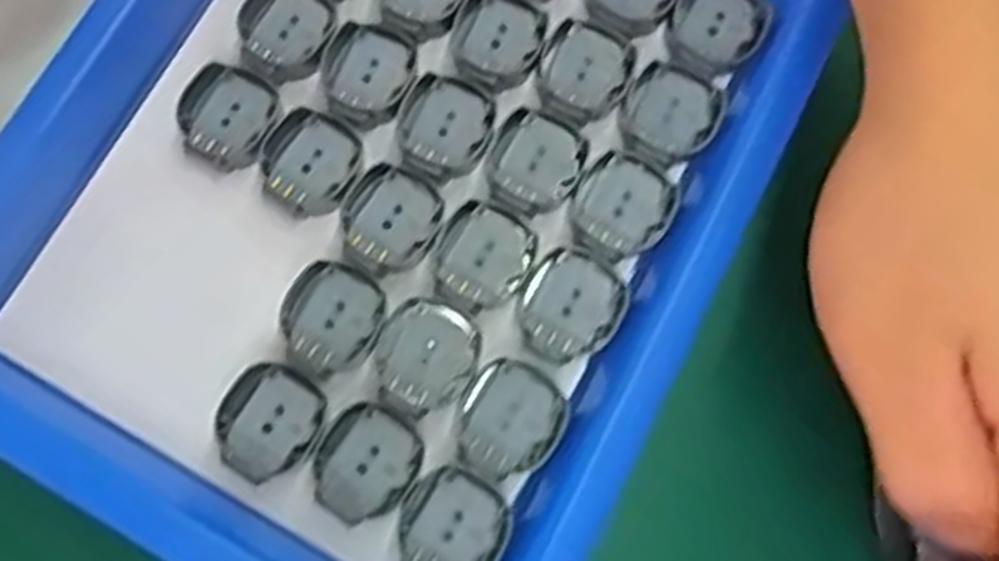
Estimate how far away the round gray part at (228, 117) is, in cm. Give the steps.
Edge pixels: (248, 71), (202, 159)
Actual size ≈ 2.7 cm
Apparent size = √((248 - 202)² + (159 - 71)²) = 99 px
Focal length ≈ 1030 px
Depth = focal length · actual size / apparent size = 1030 · 2.7 / 99 = 28.1 cm
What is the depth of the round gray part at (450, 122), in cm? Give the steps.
Edge pixels: (444, 77), (444, 181)
Actual size ≈ 2.8 cm
Apparent size = 181 - 77 = 104 px
Depth = focal length · actual size / apparent size = 1030 · 2.8 / 104 = 27.7 cm
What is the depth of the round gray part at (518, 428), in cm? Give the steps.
Edge pixels: (500, 359), (500, 480)
Actual size ≈ 3.0 cm
Apparent size = 480 - 359 = 121 px
Depth = focal length · actual size / apparent size = 1030 · 3.0 / 121 = 25.5 cm
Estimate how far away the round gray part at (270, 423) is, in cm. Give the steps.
Edge pixels: (299, 375), (235, 472)
Actual size ≈ 2.9 cm
Apparent size = √((299 - 235)² + (472 - 375)²) = 116 px
Depth = focal length · actual size / apparent size = 1030 · 2.9 / 116 = 25.8 cm
